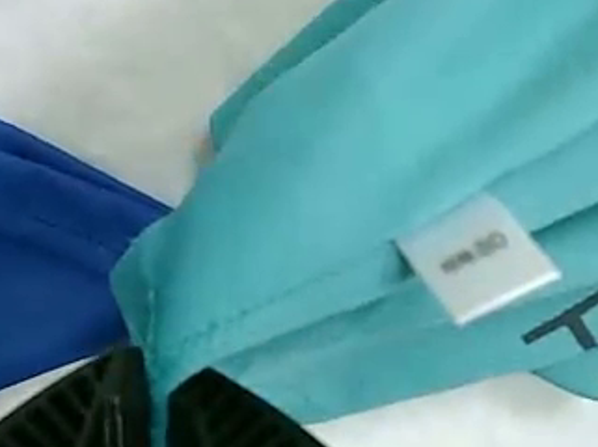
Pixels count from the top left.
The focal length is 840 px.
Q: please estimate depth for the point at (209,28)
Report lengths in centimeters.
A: Maybe 17.7 centimeters.
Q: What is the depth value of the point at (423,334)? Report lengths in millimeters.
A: The depth is 166 millimeters.
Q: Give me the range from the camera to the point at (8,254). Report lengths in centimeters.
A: That's 17.8 centimeters.
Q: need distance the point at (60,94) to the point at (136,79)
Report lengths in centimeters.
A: The distance is about 1.7 centimeters.
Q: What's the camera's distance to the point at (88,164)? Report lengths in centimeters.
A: The camera is 18.1 centimeters from the point at (88,164).
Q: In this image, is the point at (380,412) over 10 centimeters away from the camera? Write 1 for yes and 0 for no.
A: 1
